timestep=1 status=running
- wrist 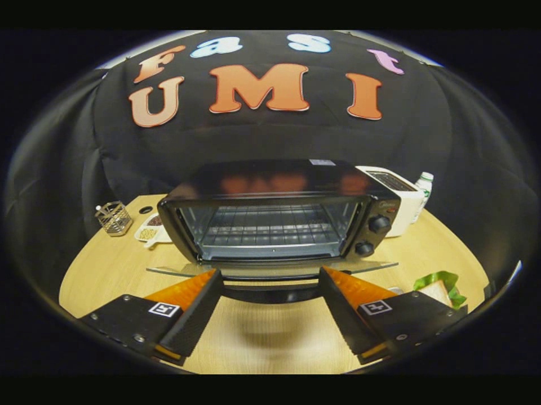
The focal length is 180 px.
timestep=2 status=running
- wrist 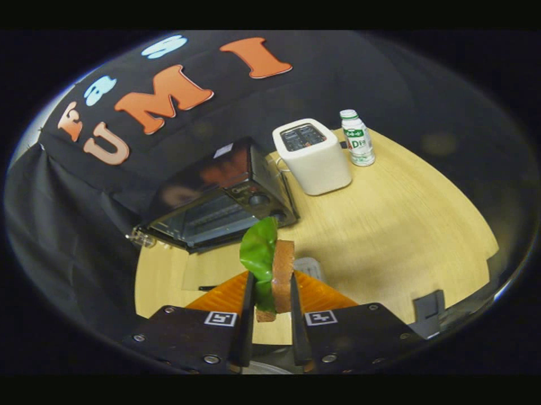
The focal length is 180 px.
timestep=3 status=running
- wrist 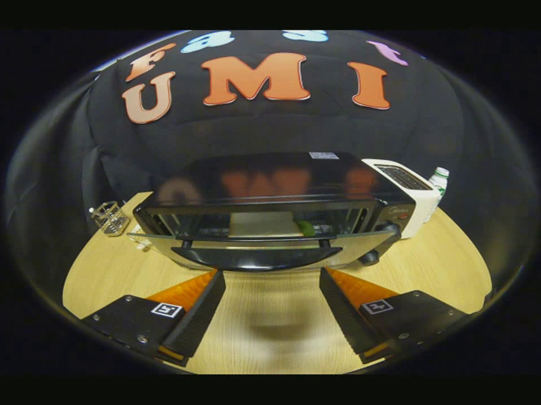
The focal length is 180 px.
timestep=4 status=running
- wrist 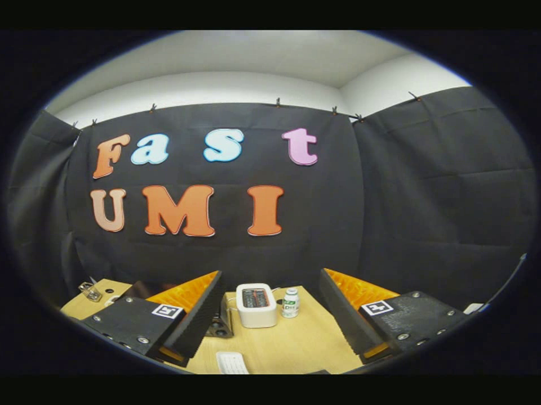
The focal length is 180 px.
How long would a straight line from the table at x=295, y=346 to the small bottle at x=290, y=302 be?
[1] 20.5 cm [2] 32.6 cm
1
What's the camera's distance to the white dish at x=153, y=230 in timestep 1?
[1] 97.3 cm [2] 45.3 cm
2
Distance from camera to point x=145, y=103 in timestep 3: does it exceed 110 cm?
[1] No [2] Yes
1
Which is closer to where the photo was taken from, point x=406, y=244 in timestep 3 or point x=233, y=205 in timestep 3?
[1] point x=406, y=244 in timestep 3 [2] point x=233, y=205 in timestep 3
2
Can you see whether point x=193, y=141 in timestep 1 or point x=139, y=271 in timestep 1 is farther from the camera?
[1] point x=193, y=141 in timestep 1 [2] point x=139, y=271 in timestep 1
1
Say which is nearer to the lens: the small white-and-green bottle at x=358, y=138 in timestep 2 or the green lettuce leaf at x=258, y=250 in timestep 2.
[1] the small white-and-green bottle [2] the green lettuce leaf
2
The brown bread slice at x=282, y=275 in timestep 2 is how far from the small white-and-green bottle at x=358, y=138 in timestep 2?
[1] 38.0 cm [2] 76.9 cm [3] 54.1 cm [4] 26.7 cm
1
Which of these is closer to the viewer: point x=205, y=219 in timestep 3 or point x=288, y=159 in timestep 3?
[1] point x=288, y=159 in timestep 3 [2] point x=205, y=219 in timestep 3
1
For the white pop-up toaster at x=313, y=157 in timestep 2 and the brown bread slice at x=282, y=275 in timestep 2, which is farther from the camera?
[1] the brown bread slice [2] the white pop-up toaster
2
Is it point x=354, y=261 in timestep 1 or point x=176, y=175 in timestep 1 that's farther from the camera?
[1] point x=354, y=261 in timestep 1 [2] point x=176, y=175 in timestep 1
2
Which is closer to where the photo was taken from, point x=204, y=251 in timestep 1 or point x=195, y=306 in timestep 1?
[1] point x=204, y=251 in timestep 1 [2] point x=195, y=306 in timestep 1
2
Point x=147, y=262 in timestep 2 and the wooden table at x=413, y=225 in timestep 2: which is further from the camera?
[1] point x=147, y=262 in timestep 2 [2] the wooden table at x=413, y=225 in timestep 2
1
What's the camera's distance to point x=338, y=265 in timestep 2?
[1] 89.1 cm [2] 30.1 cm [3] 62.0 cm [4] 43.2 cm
2
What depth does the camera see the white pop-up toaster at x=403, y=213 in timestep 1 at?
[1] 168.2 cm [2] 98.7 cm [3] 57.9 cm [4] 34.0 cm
4
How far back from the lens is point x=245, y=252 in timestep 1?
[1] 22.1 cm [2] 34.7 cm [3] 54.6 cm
2
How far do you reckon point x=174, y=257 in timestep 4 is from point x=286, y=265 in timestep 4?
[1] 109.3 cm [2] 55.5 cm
2
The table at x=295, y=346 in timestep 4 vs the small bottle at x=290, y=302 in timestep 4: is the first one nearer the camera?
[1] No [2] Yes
2
